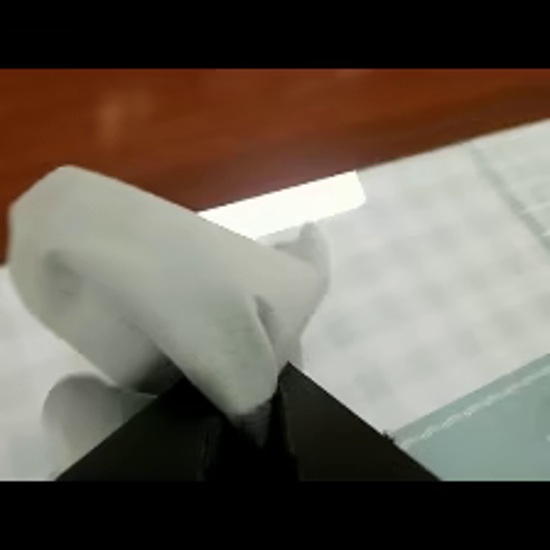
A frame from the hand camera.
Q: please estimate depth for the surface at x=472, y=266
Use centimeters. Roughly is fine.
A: roughly 85 cm
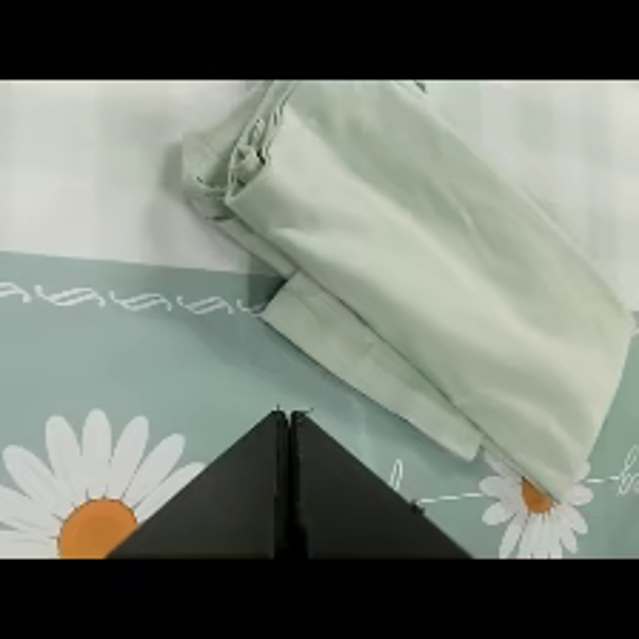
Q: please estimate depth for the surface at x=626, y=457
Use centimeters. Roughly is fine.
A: roughly 54 cm
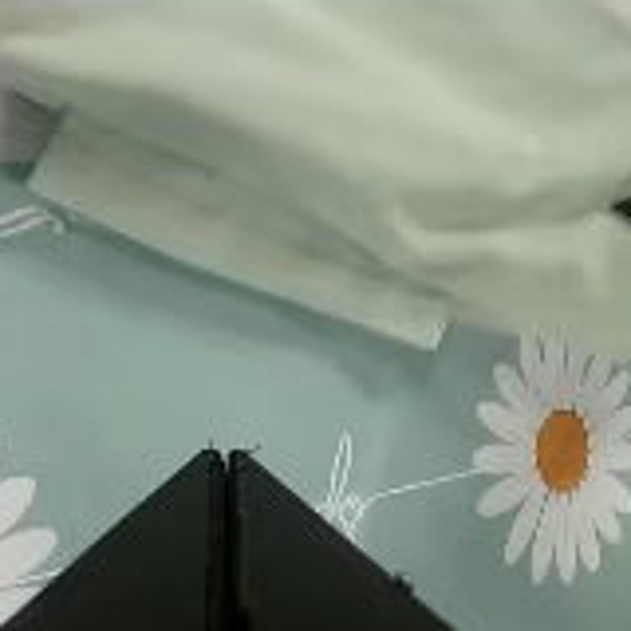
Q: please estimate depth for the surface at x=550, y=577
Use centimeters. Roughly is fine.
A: roughly 45 cm
